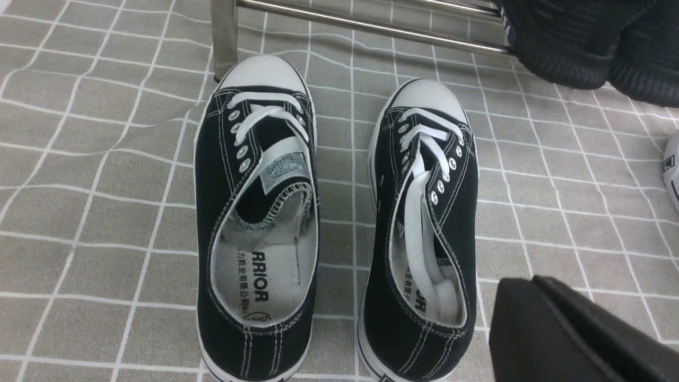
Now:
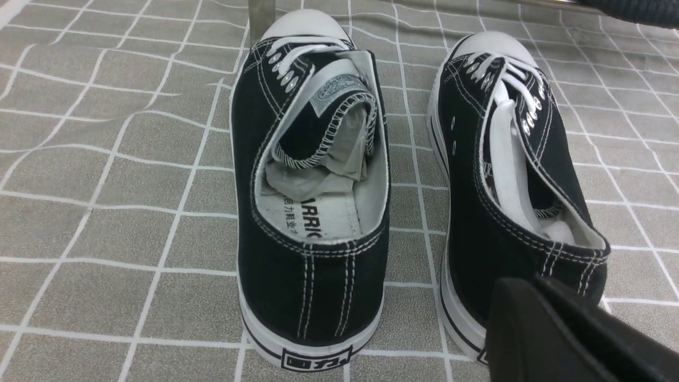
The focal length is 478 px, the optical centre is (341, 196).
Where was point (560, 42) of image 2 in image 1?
[500, 68]
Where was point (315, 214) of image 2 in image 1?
[262, 260]
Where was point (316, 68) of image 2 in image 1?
[266, 145]
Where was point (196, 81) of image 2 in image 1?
[164, 111]
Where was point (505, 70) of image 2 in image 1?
[425, 139]
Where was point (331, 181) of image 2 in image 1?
[277, 233]
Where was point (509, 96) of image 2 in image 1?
[425, 167]
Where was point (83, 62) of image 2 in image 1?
[59, 89]
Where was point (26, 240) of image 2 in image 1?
[22, 276]
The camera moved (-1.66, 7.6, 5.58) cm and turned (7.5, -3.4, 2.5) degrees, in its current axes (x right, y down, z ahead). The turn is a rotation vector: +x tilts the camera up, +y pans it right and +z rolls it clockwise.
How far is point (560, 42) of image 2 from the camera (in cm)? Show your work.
Same point in image 1: (500, 68)
Lens distortion: small
Corrected for the turn = (500, 68) rotated by (-7.5, 3.4, -2.5) degrees = (523, 124)
Shift in y = 124 - 42 = 82 px
Pixels from centre = 124 - 196 = -72 px
Depth = (focal length * move down - pixels from centre * move ahead) / shift = (478 * 7.6 - (-72) * 5.58) / 82 = (3632.8 - (-401.76)) / 82 = 4034.56 / 82 = 49.2 cm
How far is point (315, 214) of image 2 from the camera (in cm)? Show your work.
Same point in image 1: (262, 260)
Lens distortion: small
Corrected for the turn = (262, 260) rotated by (-7.5, 3.4, -2.5) degrees = (293, 327)
Shift in y = 327 - 214 = 113 px
Pixels from centre = 327 - 196 = 131 px
Depth = (focal length * move down - pixels from centre * move ahead) / shift = (478 * 7.6 - 131 * 5.58) / 113 = (3632.8 - 730.98) / 113 = 2901.82 / 113 = 25.7 cm
